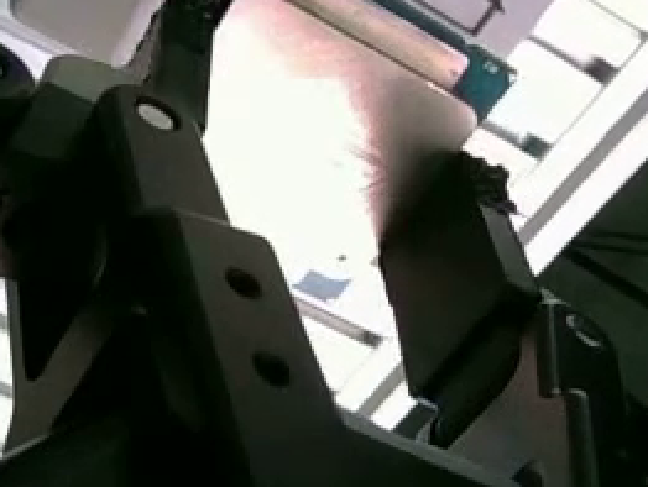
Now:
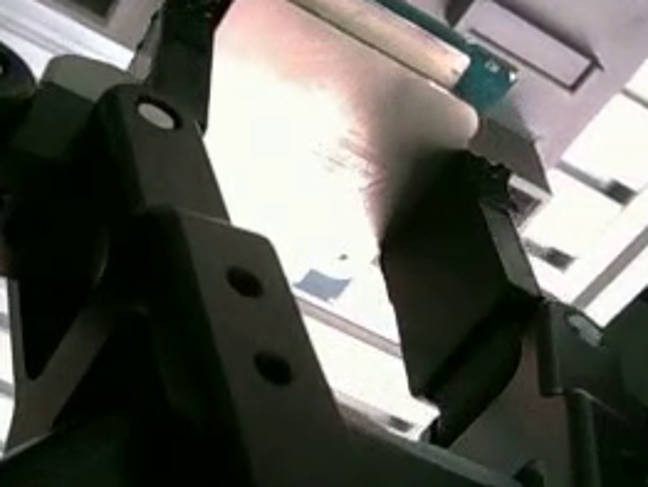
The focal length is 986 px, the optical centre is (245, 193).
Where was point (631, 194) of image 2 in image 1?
[547, 147]
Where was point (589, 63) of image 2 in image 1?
[490, 5]
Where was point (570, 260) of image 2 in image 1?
hidden
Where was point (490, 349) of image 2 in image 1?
on the gripper
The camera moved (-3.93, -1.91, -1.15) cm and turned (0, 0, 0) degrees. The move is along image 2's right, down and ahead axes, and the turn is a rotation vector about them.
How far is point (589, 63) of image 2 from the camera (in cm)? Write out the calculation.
In image 1: (490, 5)
Lens distortion: small
With the camera's turn undone = (490, 5) rotated by (0, 0, 0) degrees = (490, 5)
Parallax in x = 490 - 589 = -99 px
Pixels from centre = 490 - 245 = 245 px
Depth = (focal length · move right - pixels from centre · move ahead) / parallax = (986 · (-3.93) - 245 · (-1.15)) / (-99) = (-3874.98 - (-281.75)) / (-99) = -3593.23 / (-99) = 36.3 cm
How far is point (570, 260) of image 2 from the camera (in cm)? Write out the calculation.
In image 1: hidden, so can't triangulate
Estimated depth ≈ 42.9 cm
